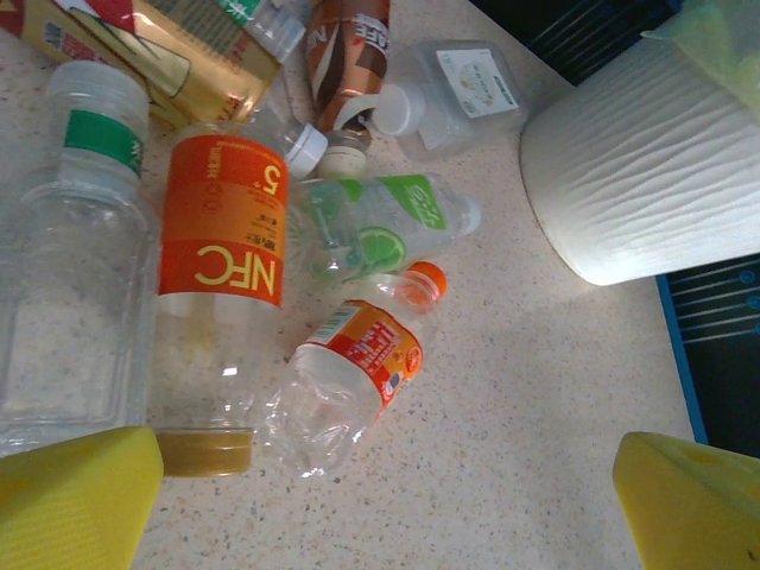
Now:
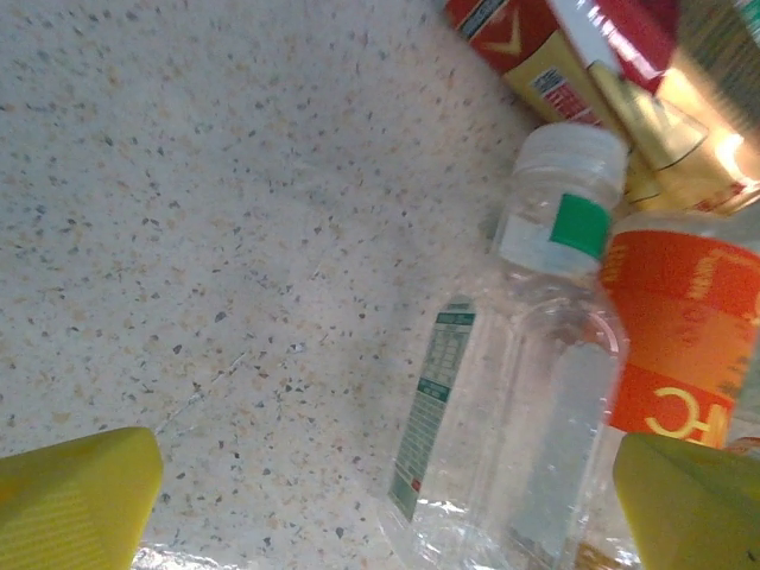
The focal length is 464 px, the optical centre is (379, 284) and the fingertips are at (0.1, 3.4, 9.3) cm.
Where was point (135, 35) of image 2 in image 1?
out of view
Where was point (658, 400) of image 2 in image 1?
[200, 259]
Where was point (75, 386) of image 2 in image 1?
out of view
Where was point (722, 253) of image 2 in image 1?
[224, 143]
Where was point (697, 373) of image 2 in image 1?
[226, 231]
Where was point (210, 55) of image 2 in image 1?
out of view
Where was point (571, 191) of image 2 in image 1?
[78, 108]
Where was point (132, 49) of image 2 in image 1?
out of view
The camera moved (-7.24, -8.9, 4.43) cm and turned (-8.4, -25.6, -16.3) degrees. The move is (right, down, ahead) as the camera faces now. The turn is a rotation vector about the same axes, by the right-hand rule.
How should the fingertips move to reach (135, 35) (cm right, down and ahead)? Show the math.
Same point in image 1: out of view, so can't triangulate
Estimated depth ≈ 16.5 cm
Right of the camera ≈ -8.8 cm
Down from the camera ≈ -9.0 cm
Offset = (right, down, depth) − fingertips = (-8.8, -9.0, 16.5) − (0.1, 3.4, 9.3) = (-8.9, -12.4, 7.2) cm
Would the fingertips close on that exact spot? no
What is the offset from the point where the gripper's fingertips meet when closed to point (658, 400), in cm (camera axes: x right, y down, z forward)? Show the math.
Same point in image 1: (200, 259)
Lens distortion: small
Corrected for the turn = (200, 259) rotated by (8.4, 25.6, 16.3) degrees = (435, 174)
Shift in y = 174 − 400 = -226 px
Pixels from centre = 174 − 284 = -110 px
Depth = (focal length × move down − pixels from centre × move ahead) ÷ shift = (464 × (-8.9) − (-110) × 4.43) ÷ (-226) = (-4129.6 − (-487.3)) ÷ (-226) = -3642.3 ÷ (-226) = 16.1 cm
Right of the camera = (x − centre x) × depth ÷ focal length = (658 − 379) × 16.1 ÷ 464 = 9.7 cm
Down from the camera = (y − centre y) × depth ÷ focal length = (400 − 284) × 16.1 ÷ 464 = 4.0 cm
Offset = (right, down, depth) − fingertips = (9.7, 4.0, 16.1) − (0.1, 3.4, 9.3) = (9.6, 0.6, 6.8) cm
Would the fingertips close on that exact spot? no
